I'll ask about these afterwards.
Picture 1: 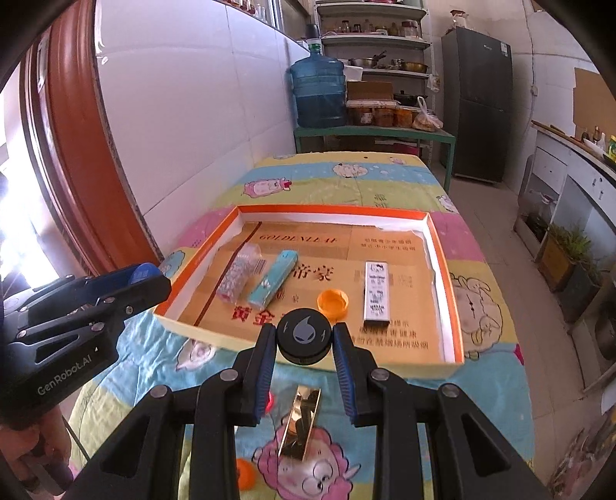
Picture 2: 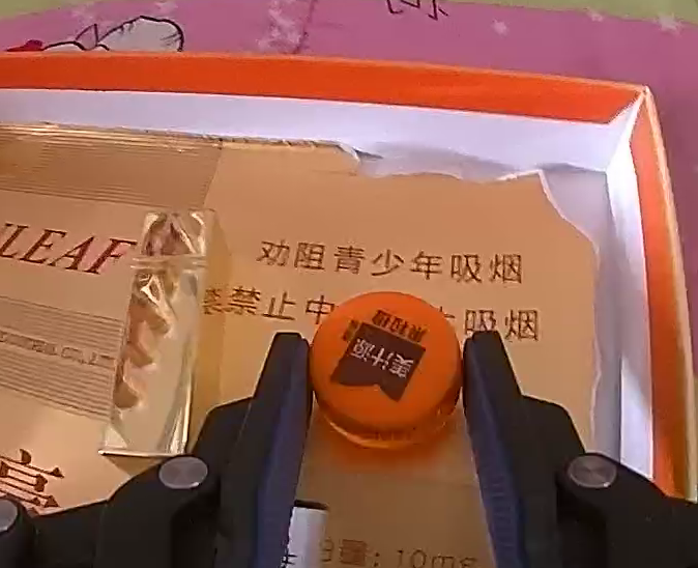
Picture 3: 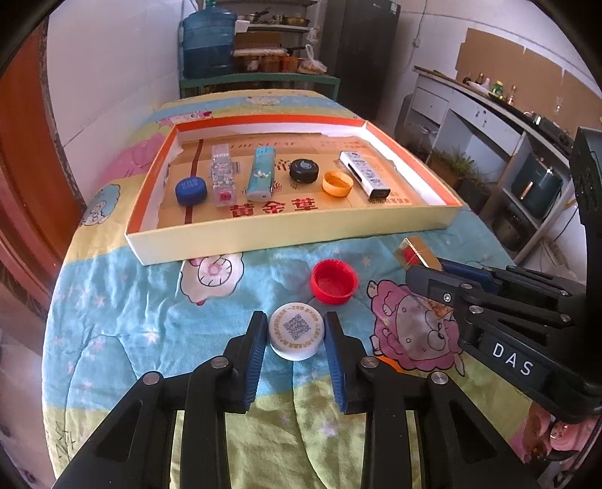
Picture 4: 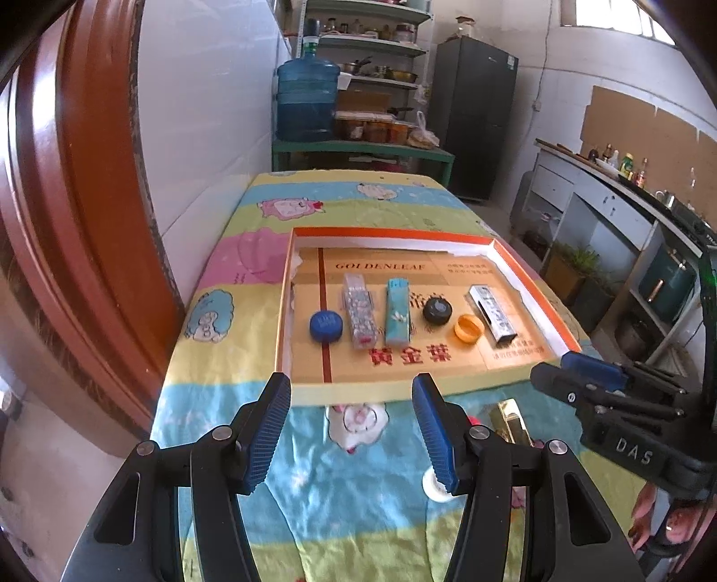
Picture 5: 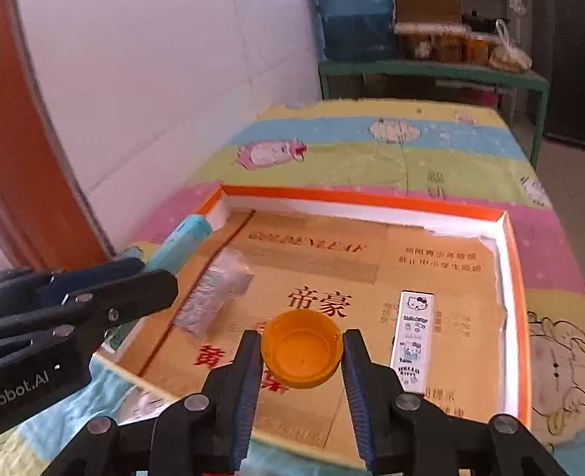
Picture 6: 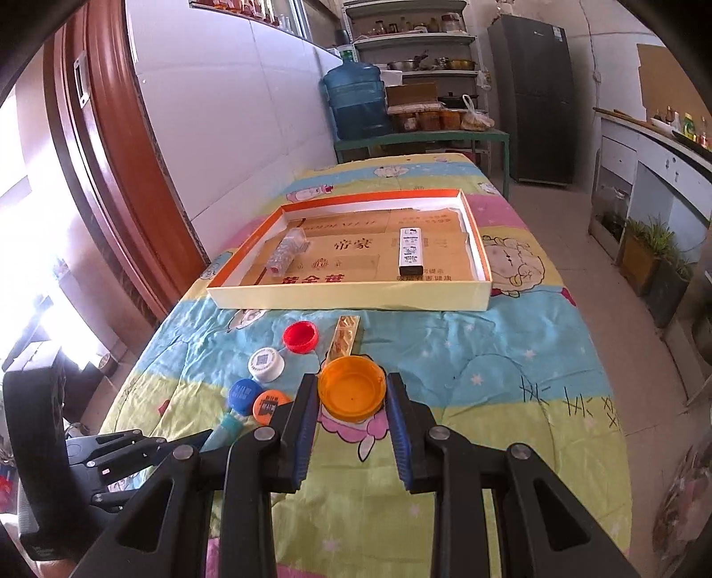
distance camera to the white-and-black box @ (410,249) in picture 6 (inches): 11.4
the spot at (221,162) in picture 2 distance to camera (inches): 6.8
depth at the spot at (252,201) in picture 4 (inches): 19.2
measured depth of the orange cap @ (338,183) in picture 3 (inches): 8.9
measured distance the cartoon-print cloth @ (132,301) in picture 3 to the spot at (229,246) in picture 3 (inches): 3.2
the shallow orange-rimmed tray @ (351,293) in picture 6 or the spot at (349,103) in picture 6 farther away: spot at (349,103) in picture 6
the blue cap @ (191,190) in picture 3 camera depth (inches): 7.3
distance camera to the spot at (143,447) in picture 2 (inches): 5.3
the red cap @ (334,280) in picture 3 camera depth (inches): 6.1
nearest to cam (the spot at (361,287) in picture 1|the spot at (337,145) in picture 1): spot at (361,287) in picture 1
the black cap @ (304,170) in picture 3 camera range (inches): 8.7
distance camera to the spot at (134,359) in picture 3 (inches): 4.1
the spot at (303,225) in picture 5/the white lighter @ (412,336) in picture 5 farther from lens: spot at (303,225) in picture 5
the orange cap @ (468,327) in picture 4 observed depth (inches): 10.5
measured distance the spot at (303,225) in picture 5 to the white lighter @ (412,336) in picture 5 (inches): 6.5
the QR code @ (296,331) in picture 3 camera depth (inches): 4.5
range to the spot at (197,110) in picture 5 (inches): 19.6
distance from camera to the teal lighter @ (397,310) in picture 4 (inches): 10.3
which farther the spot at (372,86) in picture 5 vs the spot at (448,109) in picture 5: spot at (372,86) in picture 5
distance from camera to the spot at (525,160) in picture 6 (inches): 62.3
